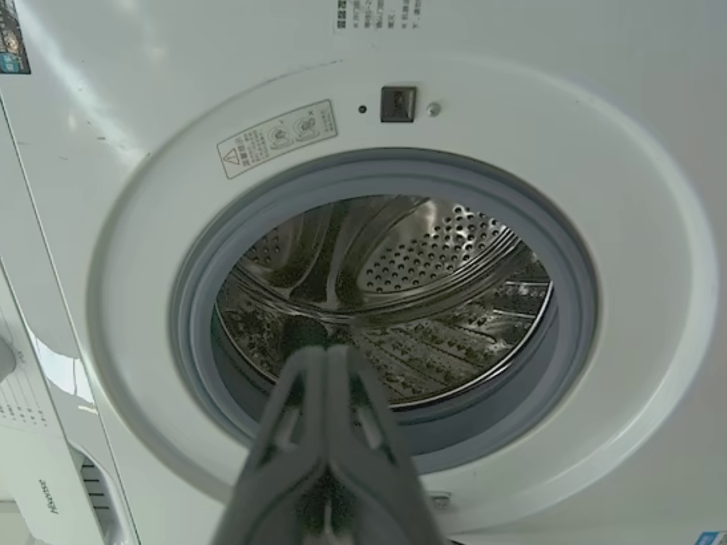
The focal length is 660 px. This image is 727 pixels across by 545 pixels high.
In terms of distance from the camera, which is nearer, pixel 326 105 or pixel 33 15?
pixel 33 15

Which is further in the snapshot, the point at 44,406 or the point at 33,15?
the point at 44,406

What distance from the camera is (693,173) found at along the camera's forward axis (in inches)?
17.32

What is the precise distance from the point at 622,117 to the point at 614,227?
9.0 centimetres

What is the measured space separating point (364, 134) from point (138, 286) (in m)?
0.206

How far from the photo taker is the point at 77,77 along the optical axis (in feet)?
1.271

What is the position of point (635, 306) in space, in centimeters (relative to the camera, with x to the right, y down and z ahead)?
(20.8, 2.7, 52.0)

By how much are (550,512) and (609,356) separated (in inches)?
7.53

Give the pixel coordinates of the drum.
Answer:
(391, 290)

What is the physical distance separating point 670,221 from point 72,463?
54.4 cm

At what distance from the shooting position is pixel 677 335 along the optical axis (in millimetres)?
536

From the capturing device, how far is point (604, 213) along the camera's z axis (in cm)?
47.5

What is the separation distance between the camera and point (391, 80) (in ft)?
1.359

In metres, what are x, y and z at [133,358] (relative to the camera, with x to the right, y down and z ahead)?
(-0.192, 0.071, 0.532)

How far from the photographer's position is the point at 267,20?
1.227 feet

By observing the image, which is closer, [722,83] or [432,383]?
[722,83]

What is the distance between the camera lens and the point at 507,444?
2.025 feet

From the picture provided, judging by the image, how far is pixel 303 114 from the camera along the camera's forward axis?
16.77 inches
